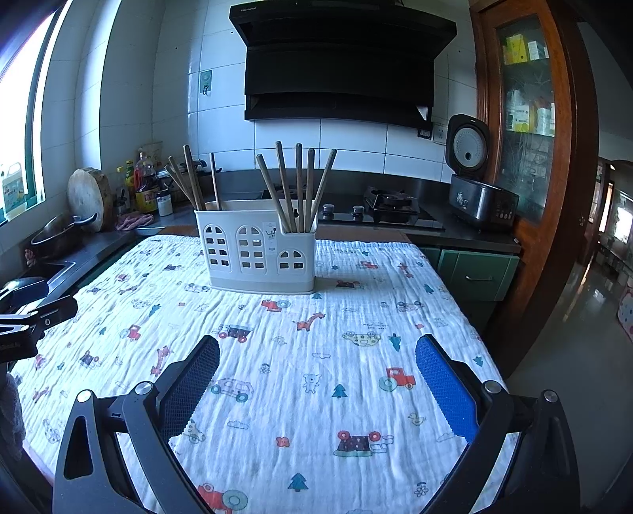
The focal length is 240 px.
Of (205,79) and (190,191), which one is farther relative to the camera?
(205,79)

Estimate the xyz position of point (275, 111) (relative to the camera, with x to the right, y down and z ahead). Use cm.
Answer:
(-18.6, -73.4, 95.2)

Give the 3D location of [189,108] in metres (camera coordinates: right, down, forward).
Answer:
(-0.681, -0.871, 0.971)

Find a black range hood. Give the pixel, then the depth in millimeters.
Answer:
[340, 67], 807 millimeters

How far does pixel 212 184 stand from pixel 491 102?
5.107ft

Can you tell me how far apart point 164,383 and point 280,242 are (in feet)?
0.987

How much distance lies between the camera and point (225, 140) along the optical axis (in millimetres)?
1076

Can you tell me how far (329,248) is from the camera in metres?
0.562

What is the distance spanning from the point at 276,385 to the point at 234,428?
0.226ft

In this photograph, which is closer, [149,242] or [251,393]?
[251,393]

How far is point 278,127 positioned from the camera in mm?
1045

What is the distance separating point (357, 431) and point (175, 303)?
334mm

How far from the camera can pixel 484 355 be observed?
265mm

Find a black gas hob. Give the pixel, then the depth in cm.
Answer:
[390,208], 91.7 cm

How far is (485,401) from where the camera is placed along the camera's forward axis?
57mm

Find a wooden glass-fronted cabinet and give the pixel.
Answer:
(525, 98)

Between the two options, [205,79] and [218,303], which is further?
[205,79]

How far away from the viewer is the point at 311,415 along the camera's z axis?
21.2 centimetres

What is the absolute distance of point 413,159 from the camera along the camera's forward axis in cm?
108.5

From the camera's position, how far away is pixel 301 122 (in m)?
1.029
